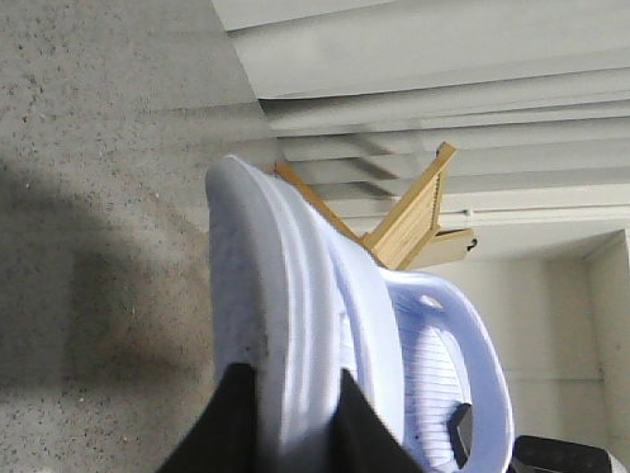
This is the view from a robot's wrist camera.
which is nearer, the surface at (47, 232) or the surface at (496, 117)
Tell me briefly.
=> The surface at (47, 232).
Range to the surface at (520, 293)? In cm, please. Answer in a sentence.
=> Its depth is about 187.3 cm.
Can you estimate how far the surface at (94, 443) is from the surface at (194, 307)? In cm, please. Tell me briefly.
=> 20.3 cm
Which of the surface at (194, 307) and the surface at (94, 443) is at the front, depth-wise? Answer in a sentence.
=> The surface at (94, 443) is closer to the camera.
